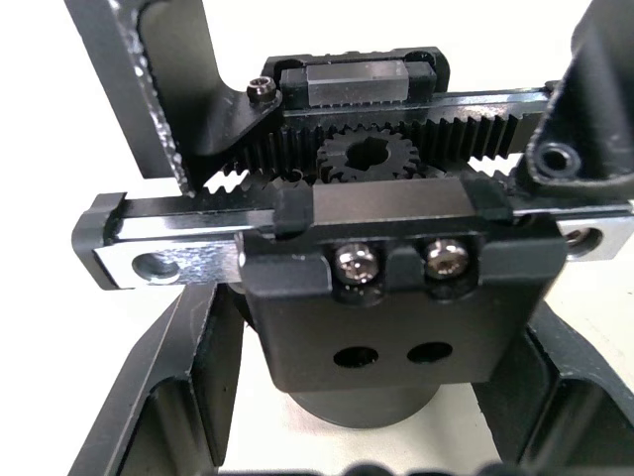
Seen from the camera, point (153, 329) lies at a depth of 6.8cm.
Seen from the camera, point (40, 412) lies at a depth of 9.7cm.
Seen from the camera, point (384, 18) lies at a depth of 25.4cm.
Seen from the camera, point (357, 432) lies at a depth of 9.1cm.
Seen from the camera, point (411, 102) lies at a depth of 7.0cm.
